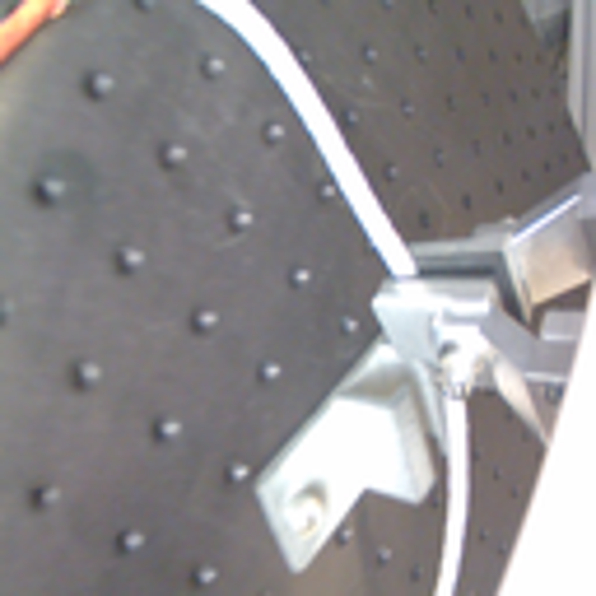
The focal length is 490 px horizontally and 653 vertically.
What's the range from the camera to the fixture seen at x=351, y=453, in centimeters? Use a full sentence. The camera is separated from the fixture seen at x=351, y=453 by 17 cm.
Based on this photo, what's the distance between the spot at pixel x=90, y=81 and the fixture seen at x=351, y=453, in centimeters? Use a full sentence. Measured in 3D, the distance from the spot at pixel x=90, y=81 to the fixture seen at x=351, y=453 is 12 cm.
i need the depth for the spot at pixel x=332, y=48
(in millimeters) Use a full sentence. From the viewpoint of this photo, the spot at pixel x=332, y=48 is 169 mm away.
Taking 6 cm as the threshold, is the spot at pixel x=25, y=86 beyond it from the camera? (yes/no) Yes.
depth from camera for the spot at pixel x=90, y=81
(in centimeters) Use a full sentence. The distance between the lens and the spot at pixel x=90, y=81 is 12 cm.
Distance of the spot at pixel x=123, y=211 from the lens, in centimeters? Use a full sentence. The distance from the camera to the spot at pixel x=123, y=211 is 12 cm.
